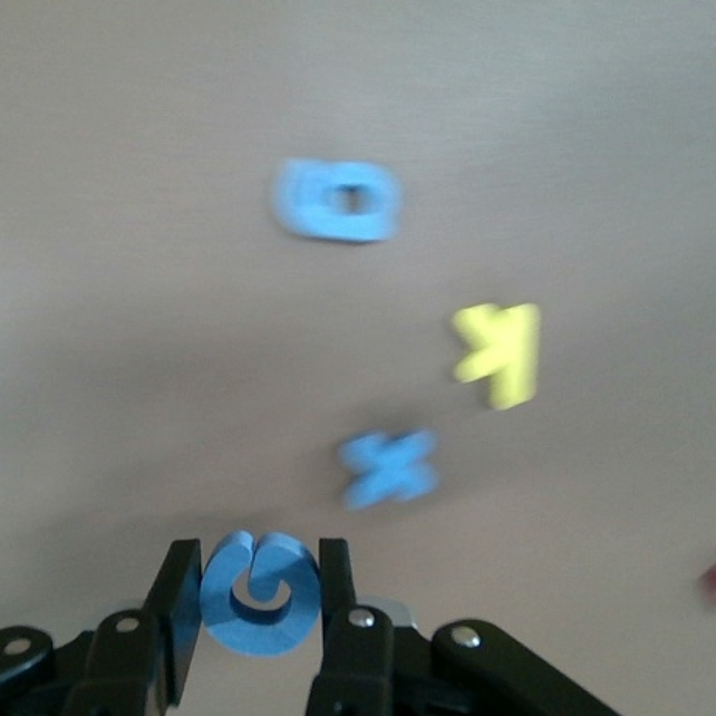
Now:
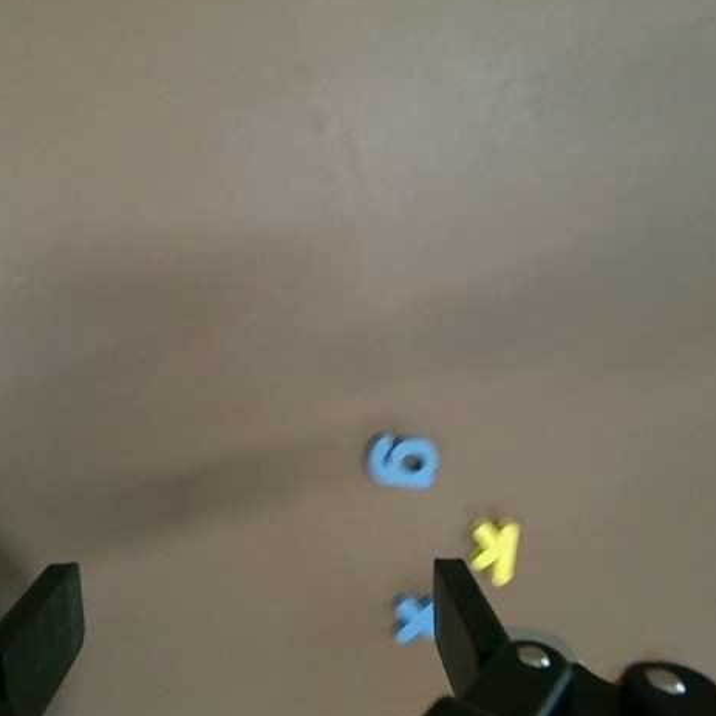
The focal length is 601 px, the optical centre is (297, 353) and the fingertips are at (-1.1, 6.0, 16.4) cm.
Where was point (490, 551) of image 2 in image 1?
[490, 352]
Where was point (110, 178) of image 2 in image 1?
out of view
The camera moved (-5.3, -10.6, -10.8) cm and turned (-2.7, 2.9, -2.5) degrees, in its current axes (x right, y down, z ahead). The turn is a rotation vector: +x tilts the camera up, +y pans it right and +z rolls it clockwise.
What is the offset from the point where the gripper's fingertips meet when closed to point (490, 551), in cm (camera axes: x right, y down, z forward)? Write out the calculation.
In image 1: (490, 352)
Lens distortion: small
Without the rotation = (490, 352) rotated by (2.7, -2.9, 2.5) degrees = (458, 332)
Shift in y = 332 - 551 = -219 px
Pixels from centre = 332 - 353 = -21 px
Depth = (focal length * move down - pixels from centre * move ahead) / shift = (601 * (-10.6) - (-21) * (-10.8)) / (-219) = (-6370.6 - 226.8) / (-219) = -6597.4 / (-219) = 30.1 cm
Right of the camera ~ 9.8 cm
Down from the camera ~ 10.0 cm
From the fingertips = (right, down, depth) - fingertips = (9.8, 10.0, 30.1) - (-1.1, 6.0, 16.4) = (10.9, 4.0, 13.7) cm
If I closed now, would that point be between the fingertips? no
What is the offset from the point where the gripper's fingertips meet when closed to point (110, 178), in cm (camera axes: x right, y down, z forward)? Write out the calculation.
In image 1: out of view, so can't triangulate
Depth by eye ~ 25.9 cm
Right of the camera = (x - centre x) * depth / focal length = (110 - 297) * 25.9 / 601 = -8.1 cm
Down from the camera = (y - centre y) * depth / focal length = (178 - 353) * 25.9 / 601 = -7.5 cm
From the fingertips = (right, down, depth) - fingertips = (-8.1, -7.5, 25.9) - (-1.1, 6.0, 16.4) = (-7.0, -13.5, 9.5) cm
If I closed now, would that point be between the fingertips? no
